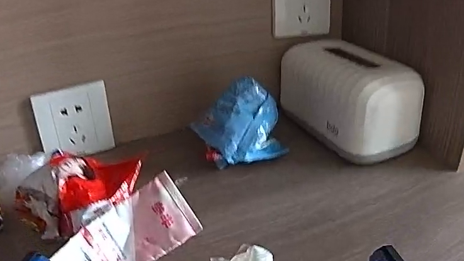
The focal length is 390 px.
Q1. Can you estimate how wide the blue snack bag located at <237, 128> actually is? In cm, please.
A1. 7.8 centimeters

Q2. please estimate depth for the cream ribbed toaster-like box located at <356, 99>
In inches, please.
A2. 14.2 inches

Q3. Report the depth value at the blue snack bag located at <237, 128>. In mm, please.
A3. 374 millimeters

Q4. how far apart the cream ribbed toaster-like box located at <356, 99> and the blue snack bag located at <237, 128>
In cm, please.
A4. 12.1 centimeters

